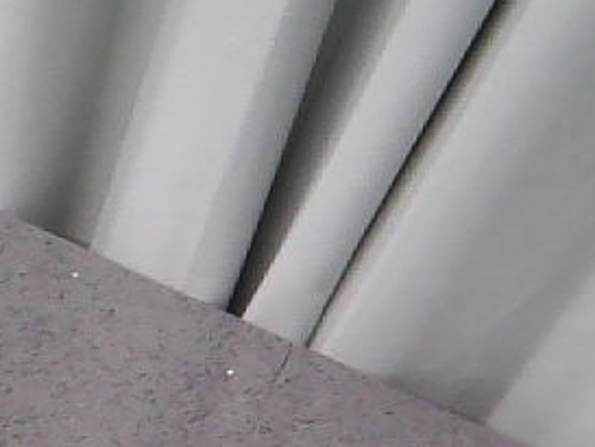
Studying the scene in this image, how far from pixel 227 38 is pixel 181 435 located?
20.4 cm

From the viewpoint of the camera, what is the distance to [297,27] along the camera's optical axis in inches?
21.34

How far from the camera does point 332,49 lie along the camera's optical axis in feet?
1.88

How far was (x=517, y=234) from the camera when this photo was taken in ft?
1.94

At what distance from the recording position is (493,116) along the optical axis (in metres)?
0.54

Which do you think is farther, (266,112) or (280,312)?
(280,312)

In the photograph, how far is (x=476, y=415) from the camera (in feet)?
2.22

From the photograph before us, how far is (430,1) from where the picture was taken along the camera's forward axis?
20.52 inches

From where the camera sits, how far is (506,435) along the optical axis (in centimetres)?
68.0

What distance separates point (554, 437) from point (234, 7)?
1.056 ft

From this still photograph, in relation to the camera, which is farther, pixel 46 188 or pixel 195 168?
pixel 46 188

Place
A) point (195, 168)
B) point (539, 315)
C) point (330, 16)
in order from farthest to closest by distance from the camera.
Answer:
1. point (539, 315)
2. point (195, 168)
3. point (330, 16)

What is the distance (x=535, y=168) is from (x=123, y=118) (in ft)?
0.77

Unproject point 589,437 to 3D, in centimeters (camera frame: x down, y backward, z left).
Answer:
(12.5, -64.7, -16.9)

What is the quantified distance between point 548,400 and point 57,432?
1.002 ft

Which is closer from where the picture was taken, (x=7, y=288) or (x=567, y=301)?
(x=7, y=288)

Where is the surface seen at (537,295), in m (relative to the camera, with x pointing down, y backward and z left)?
(0.041, -0.625, -0.134)

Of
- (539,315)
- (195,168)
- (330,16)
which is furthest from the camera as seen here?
(539,315)

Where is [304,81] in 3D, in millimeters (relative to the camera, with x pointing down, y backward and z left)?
(-74, -568, -3)

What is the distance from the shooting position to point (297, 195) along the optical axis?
61.1 centimetres

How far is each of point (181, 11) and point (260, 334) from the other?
0.19 meters

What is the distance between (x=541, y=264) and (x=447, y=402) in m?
0.11

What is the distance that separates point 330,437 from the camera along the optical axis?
0.57m
